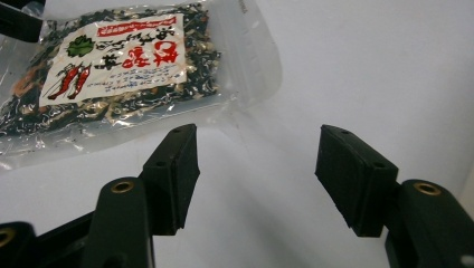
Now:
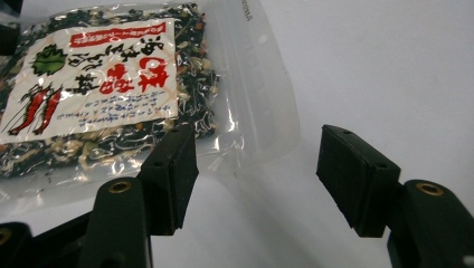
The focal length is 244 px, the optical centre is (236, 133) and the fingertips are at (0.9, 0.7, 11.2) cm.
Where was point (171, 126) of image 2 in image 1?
[181, 89]
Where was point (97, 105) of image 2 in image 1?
[120, 76]
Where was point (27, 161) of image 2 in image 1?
[62, 118]
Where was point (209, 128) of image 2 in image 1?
[212, 90]
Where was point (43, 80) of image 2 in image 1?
[75, 60]
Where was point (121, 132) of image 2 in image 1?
[139, 94]
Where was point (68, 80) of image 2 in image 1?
[96, 59]
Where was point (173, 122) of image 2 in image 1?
[183, 86]
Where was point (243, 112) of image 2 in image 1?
[240, 78]
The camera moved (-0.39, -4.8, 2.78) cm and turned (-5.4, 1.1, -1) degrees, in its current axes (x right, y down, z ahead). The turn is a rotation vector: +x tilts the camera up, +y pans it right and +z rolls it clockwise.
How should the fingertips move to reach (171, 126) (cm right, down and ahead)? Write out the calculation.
Same point in image 1: (181, 89)
Lens distortion: small
With the camera's turn undone = (181, 89) rotated by (5.4, -1.1, 1) degrees = (176, 63)
Disparity in y = 63 - 126 = -63 px
Pixels from centre = 63 - 133 = -70 px
Depth = (focal length * move down - pixels from centre * move ahead) / disparity = (244 * (-4.8) - (-70) * 2.78) / (-63) = (-1171.2 - (-194.6)) / (-63) = -976.6 / (-63) = 15.5 cm
Right of the camera = (x - centre x) * depth / focal length = (171 - 236) * 15.5 / 244 = -4.1 cm
Down from the camera = (y - centre y) * depth / focal length = (126 - 133) * 15.5 / 244 = -0.4 cm
From the fingertips = (right, down, depth) - fingertips = (-4.1, -0.4, 15.5) - (0.9, 0.7, 11.2) = (-5.0, -1.1, 4.3) cm
Between the fingers? no
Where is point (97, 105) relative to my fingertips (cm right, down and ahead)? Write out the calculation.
Same point in image 1: (120, 76)
Lens distortion: small
With the camera's turn undone = (120, 76) rotated by (5.4, -1.1, 1) degrees = (112, 48)
Disparity in y = 48 - 105 = -57 px
Pixels from centre = 48 - 133 = -85 px
Depth = (focal length * move down - pixels from centre * move ahead) / disparity = (244 * (-4.8) - (-85) * 2.78) / (-57) = (-1171.2 - (-236.3)) / (-57) = -934.9 / (-57) = 16.4 cm
Right of the camera = (x - centre x) * depth / focal length = (97 - 236) * 16.4 / 244 = -9.3 cm
Down from the camera = (y - centre y) * depth / focal length = (105 - 133) * 16.4 / 244 = -1.9 cm
From the fingertips = (right, down, depth) - fingertips = (-9.3, -1.9, 16.4) - (0.9, 0.7, 11.2) = (-10.2, -2.6, 5.2) cm
Between the fingers? no
